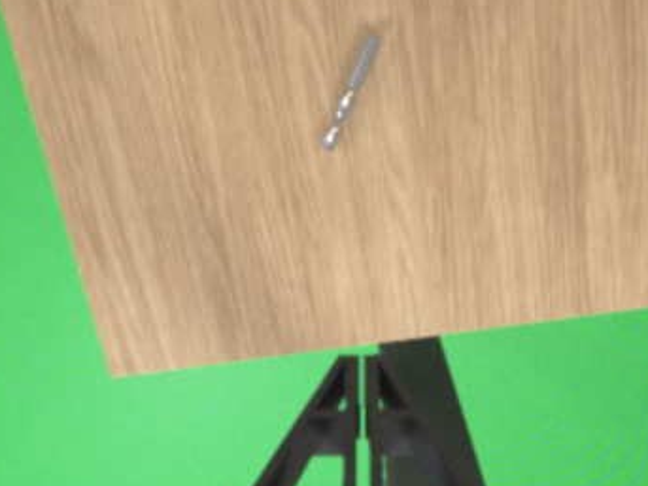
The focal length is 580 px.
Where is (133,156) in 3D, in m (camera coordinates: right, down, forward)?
(-0.132, -0.060, 0.405)

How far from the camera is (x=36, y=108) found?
402 millimetres

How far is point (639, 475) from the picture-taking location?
131.6 cm

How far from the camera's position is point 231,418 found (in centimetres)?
134.9

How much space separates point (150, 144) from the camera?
15.85 inches

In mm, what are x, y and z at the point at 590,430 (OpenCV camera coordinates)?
(612, 430, 1295)

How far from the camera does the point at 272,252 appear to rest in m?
0.416

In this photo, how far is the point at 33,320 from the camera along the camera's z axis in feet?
4.329

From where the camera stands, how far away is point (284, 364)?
1.305m

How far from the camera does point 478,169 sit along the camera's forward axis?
39.1cm

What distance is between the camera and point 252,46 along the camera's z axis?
1.253 ft
